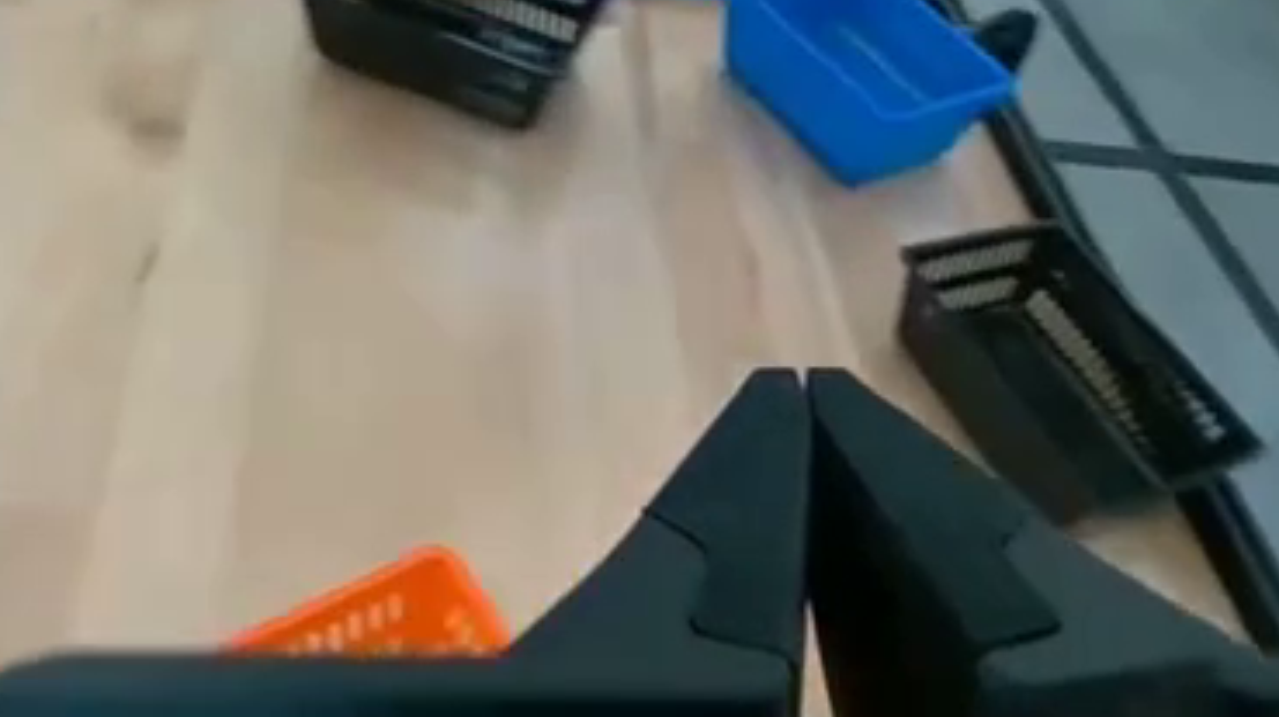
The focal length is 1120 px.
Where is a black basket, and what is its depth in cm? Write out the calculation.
Location: (1103, 427)
Opposite edges: (930, 242), (1164, 493)
Size in the image = √((1164 − 930)² + (493 − 242)²) = 343 px
True size ≈ 16.4 cm
Depth = focal length × true size / size in the image = 1120 × 16.4 / 343 = 53.6 cm
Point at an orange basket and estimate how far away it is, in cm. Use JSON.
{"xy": [417, 611], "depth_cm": 37.2}
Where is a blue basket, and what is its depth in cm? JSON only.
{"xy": [833, 91], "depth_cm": 62.8}
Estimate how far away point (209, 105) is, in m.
0.565
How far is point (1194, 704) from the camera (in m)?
0.036
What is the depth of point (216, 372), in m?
0.456
